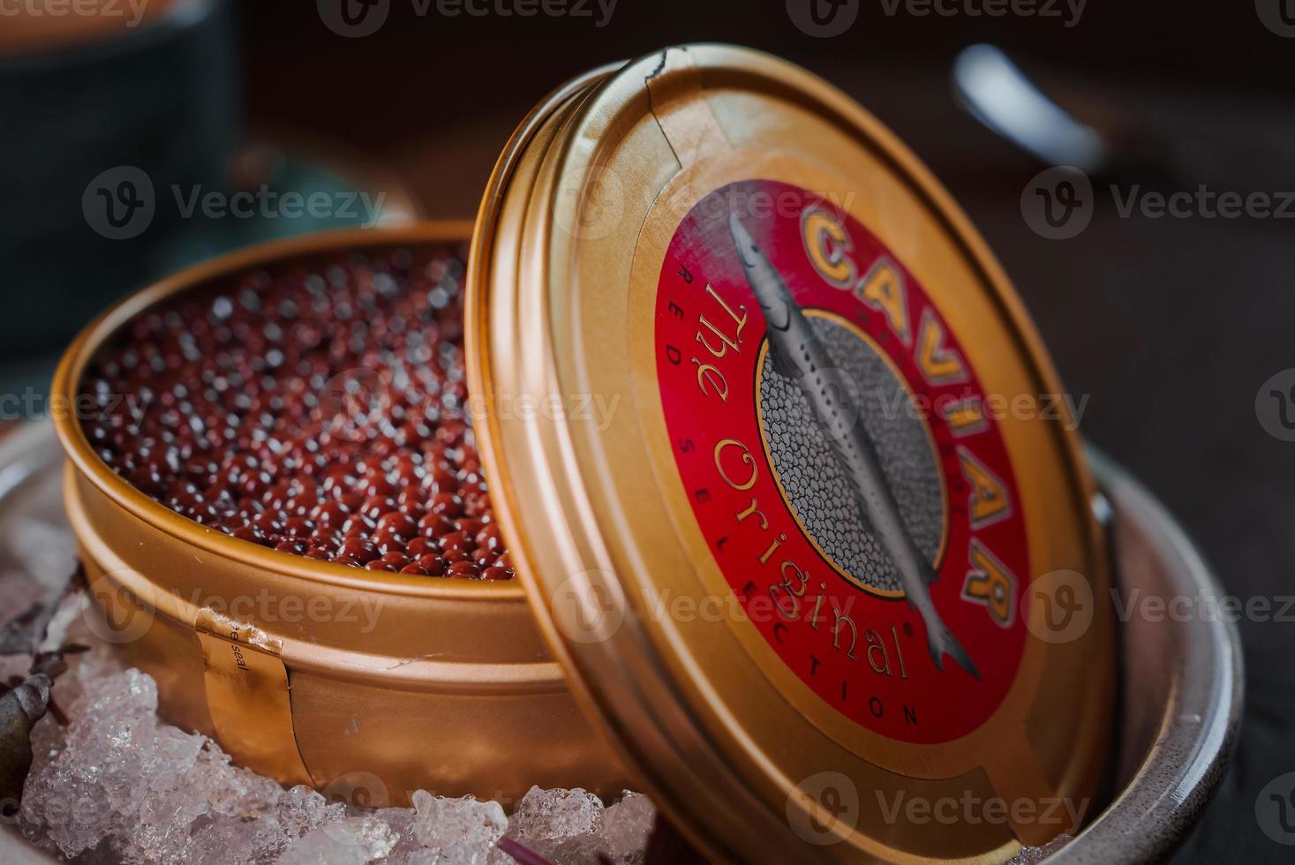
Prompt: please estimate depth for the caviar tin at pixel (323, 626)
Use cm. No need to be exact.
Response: Close to 29 centimetres.

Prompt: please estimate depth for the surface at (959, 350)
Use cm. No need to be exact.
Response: Close to 38 centimetres.

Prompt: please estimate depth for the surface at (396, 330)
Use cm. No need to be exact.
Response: Close to 40 centimetres.

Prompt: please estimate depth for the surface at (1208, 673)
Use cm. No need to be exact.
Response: Close to 33 centimetres.

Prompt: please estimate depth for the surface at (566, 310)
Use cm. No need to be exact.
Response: Close to 28 centimetres.

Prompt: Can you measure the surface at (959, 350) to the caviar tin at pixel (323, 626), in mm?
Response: Roughly 158 millimetres in a straight line.

